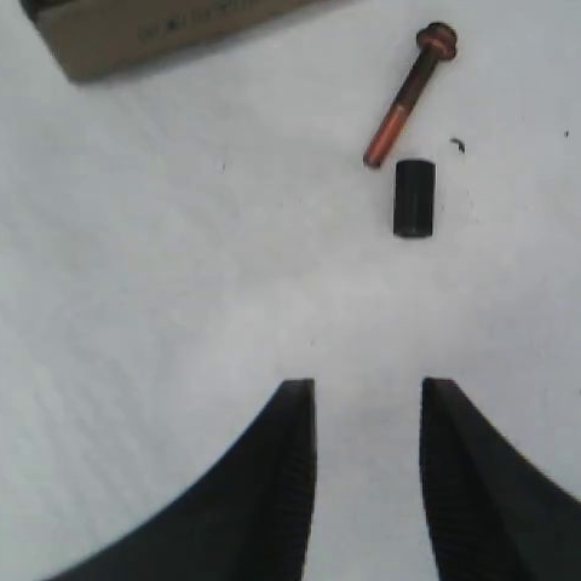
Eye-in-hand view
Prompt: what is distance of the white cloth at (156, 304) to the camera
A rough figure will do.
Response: About 24 cm

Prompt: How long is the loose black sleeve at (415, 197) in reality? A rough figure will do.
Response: About 3 cm

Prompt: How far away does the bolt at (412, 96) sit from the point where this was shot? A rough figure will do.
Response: About 26 cm

